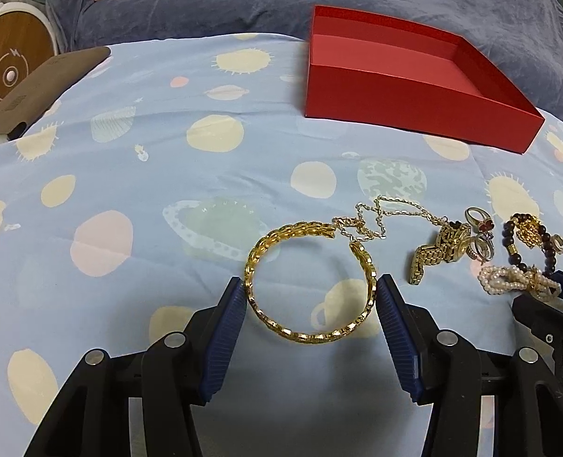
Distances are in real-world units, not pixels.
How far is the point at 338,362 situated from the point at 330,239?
0.07 m

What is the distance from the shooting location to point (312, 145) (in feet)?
0.68

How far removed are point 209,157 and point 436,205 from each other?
163mm

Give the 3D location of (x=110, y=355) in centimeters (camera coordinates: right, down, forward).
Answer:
(-8.8, 6.5, 11.9)

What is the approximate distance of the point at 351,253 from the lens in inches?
6.21

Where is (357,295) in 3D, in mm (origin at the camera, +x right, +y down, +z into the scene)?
(38, 35, 144)

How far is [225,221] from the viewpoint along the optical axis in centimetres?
16.6

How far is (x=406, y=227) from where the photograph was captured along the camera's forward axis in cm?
17.0

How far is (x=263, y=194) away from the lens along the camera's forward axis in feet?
0.59

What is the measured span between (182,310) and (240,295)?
4.1cm

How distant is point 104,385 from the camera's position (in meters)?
0.06

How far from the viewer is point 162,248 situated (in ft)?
0.51

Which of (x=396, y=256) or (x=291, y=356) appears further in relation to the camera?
(x=396, y=256)

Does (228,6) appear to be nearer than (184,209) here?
No

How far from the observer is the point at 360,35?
34.9 centimetres

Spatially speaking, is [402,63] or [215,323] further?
[402,63]

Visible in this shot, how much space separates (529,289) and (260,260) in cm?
17.6

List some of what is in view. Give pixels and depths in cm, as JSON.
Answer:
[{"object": "planet-print sheet", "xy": [125, 160], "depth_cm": 19.4}]
